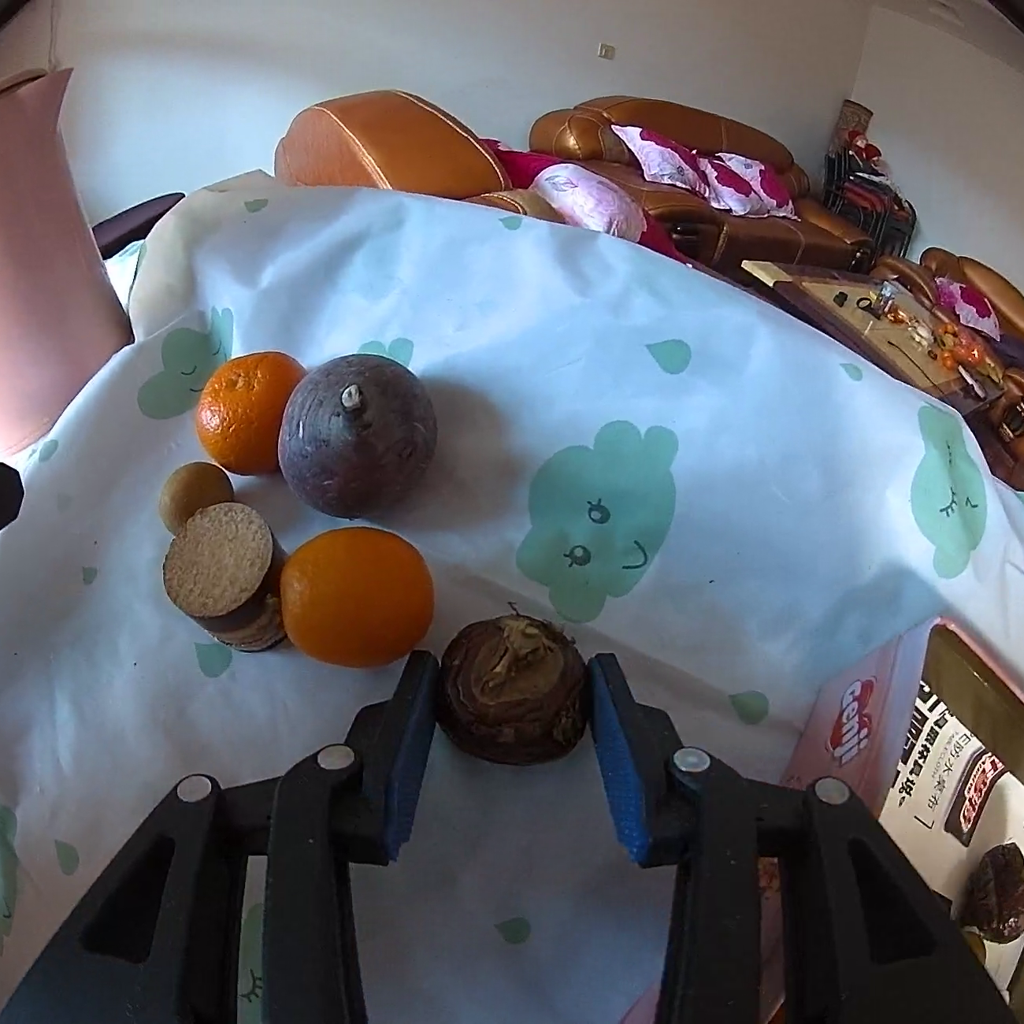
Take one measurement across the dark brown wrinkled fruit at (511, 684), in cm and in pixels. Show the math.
True span ≈ 3.6 cm
Edges: (511, 614), (511, 764)
Span in the image = 764 - 614 = 150 px
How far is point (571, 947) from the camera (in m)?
0.09
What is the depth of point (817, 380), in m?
0.12
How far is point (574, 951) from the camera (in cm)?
8.7
